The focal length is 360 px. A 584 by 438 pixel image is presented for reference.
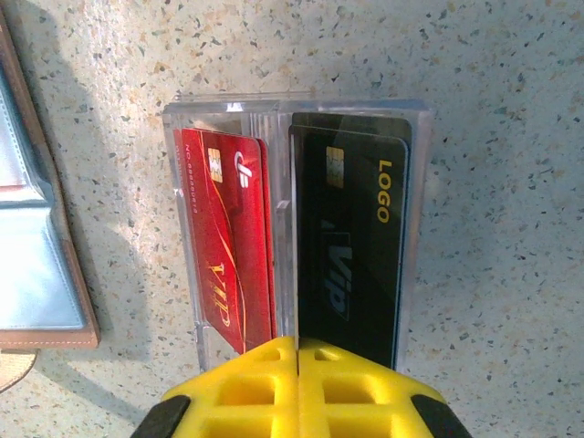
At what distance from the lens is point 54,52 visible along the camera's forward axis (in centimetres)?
13.8

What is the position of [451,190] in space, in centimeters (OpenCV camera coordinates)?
(6.3, -1.3, 14.3)

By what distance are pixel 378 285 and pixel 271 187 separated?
3.8 cm

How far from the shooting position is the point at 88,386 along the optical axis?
199 mm

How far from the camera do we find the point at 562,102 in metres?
0.128

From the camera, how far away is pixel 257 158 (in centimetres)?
9.7

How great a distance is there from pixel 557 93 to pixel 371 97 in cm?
6.6

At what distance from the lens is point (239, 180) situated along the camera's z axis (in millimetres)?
105

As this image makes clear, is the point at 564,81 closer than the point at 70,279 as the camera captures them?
Yes

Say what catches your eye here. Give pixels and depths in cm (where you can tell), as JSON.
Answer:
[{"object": "red credit card", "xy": [224, 237], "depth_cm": 12.1}, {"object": "clear plastic box", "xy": [418, 182]}]

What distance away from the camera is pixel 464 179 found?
141 millimetres

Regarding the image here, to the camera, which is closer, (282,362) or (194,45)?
(282,362)

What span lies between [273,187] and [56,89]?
11.0cm

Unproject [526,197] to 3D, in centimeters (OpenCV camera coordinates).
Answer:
(9.3, -1.0, 14.1)

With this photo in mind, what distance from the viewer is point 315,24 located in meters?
0.126

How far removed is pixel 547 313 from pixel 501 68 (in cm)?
10.8

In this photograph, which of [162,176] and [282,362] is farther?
[162,176]

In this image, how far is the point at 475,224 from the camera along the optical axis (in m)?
0.146
